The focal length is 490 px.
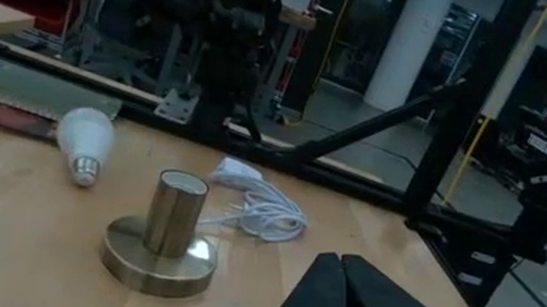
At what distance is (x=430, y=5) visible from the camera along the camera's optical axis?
195.54 inches

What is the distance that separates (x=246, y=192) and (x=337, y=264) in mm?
531

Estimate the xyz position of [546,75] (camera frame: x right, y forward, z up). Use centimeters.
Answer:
(265.1, 464.2, 75.6)

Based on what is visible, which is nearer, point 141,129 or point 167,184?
point 167,184

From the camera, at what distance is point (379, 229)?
2.278ft

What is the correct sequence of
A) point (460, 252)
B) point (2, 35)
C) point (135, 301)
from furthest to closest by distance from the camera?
1. point (2, 35)
2. point (460, 252)
3. point (135, 301)

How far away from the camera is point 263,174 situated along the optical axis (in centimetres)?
73.4

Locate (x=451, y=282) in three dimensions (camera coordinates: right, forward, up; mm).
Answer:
(233, 612, -168)

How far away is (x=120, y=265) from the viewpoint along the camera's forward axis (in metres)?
0.38

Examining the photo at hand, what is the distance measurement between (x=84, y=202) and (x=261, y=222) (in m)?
0.18

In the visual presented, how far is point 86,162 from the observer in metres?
0.50

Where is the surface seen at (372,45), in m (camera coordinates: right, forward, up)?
(1.030, 5.081, 1.111)

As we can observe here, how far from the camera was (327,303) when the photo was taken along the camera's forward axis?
76 mm

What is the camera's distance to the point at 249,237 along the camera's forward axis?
20.78 inches

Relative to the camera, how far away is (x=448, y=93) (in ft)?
2.46

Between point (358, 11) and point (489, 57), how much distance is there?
4.55 meters

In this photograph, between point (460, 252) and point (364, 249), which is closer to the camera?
point (364, 249)

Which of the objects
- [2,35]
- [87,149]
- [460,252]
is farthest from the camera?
[2,35]

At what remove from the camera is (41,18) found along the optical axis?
3.03 meters

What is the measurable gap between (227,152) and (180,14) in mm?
238

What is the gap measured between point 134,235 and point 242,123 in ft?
1.30

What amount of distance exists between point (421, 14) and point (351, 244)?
4.85m

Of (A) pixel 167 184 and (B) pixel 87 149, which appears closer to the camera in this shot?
(A) pixel 167 184
